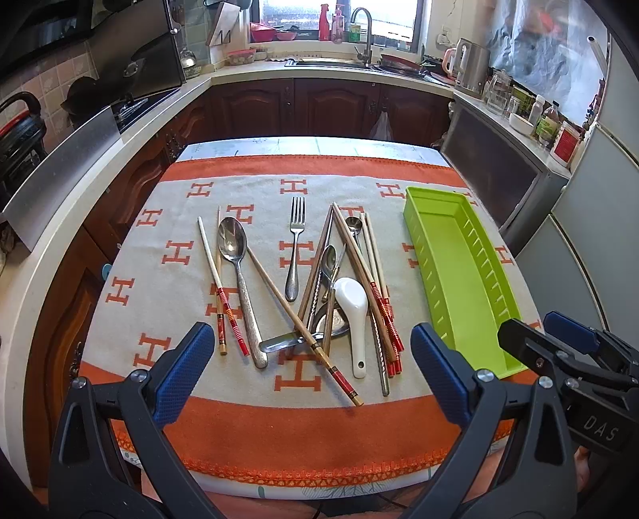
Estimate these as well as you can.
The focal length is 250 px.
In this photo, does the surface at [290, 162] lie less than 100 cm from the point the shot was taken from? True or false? true
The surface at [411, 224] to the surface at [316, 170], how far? 20.8 cm
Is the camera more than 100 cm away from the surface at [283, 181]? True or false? false
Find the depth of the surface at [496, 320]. 25.2 cm
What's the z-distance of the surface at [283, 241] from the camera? 33.2 cm
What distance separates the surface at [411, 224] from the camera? 34.3 cm
